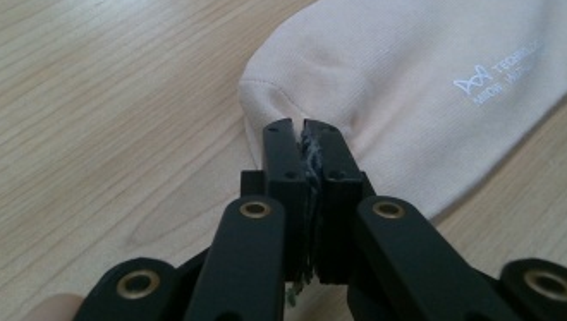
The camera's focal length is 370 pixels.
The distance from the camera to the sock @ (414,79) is 12.6 cm.
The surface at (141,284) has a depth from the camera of 6.0 cm.
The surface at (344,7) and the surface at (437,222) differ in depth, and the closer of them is the surface at (437,222).
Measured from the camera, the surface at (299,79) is 11.0 cm away.
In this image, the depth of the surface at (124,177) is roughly 11.2 cm.
